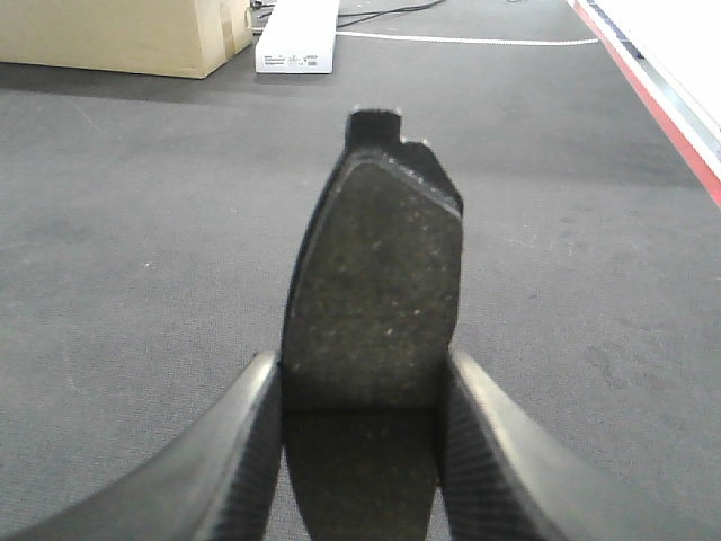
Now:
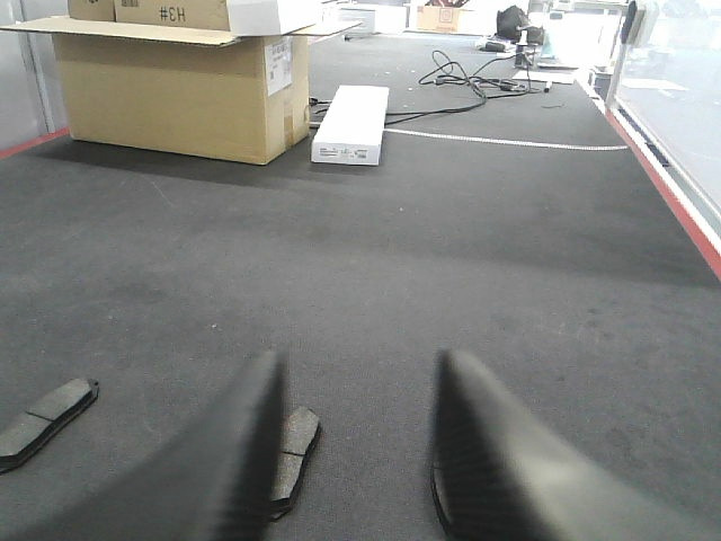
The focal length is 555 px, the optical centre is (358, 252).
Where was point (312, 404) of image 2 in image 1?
[262, 344]
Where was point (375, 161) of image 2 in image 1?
[328, 69]
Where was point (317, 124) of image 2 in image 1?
[260, 30]
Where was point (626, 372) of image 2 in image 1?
[603, 284]
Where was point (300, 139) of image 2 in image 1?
[242, 47]
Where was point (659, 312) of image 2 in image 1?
[635, 217]
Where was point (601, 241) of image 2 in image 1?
[572, 144]
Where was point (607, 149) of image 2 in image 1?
[577, 43]
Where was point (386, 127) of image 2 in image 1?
[339, 30]
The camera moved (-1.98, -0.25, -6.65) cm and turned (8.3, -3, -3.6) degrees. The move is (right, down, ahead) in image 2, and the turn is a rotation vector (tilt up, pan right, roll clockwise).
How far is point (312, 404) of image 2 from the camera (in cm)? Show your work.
In image 1: (262, 344)
Lens distortion: small
Corrected for the turn = (262, 344) rotated by (-8.3, 3, 3.6) degrees = (281, 423)
Disparity in x = 281 − 312 = -31 px
Pixels from centre = 281 − 358 = -77 px
Depth = (focal length × move right − pixels from centre × move ahead) ÷ disparity = (555 × (-1.98) − (-77) × (-6.65)) ÷ (-31) = (-1098.9 − 512.05) ÷ (-31) = -1610.95 ÷ (-31) = 52.0 cm
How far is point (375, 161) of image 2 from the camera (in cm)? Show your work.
In image 1: (328, 69)
Lens distortion: small
Corrected for the turn = (328, 69) rotated by (-8.3, 3, 3.6) degrees = (366, 154)
Disparity in x = 366 − 375 = -9 px, too small to triangulate
Depth ≈ 112.0 cm
